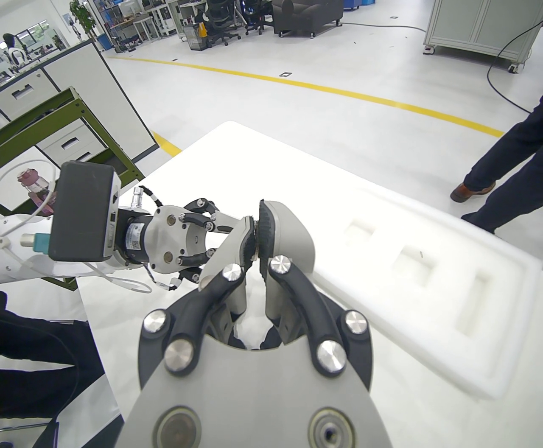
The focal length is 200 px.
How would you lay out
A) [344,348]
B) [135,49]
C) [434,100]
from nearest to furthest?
1. [344,348]
2. [434,100]
3. [135,49]

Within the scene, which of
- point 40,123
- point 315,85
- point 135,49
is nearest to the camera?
point 40,123

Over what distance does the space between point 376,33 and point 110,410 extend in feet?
14.37

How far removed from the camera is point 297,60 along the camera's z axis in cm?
258.5

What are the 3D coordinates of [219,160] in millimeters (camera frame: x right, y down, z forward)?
(-116, -167, 573)

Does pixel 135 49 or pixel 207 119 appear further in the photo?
pixel 135 49

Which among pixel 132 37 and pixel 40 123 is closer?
pixel 40 123

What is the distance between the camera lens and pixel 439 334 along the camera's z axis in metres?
0.23

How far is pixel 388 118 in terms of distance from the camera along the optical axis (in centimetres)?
152.7

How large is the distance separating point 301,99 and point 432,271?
211.8 cm

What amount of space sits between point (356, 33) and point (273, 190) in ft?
12.81

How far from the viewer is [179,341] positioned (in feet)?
0.20

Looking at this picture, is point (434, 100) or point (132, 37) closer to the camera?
point (434, 100)

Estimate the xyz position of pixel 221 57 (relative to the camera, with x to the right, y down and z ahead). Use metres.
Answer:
(-0.666, -2.775, 3.347)

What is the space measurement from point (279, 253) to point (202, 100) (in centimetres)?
287.0

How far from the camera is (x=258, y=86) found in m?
2.35

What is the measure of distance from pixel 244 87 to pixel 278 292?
2.85 metres

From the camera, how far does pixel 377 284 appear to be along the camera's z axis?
28.2 cm

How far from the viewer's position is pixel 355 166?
1.31m

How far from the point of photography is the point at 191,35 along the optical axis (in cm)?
401.5

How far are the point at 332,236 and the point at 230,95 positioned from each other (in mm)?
2572

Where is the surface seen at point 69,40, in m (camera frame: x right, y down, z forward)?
(-4.674, -4.429, 4.444)

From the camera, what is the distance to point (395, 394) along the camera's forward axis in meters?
0.23
